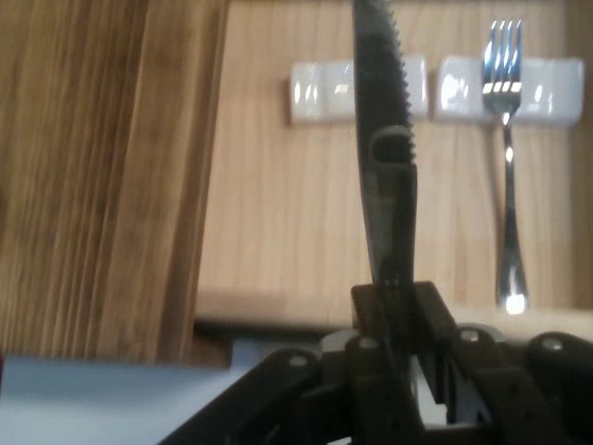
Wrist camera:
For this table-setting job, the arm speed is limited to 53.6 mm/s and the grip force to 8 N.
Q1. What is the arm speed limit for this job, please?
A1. 53.6 mm/s

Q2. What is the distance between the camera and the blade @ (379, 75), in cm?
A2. About 16.6 cm

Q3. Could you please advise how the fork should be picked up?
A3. Gently, by its handle

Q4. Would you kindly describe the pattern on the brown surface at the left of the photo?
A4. It has streaky wood grain running along its length.

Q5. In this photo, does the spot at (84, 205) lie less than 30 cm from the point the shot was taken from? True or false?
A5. False

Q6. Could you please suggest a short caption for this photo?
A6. Gripper holding a knife near a fork

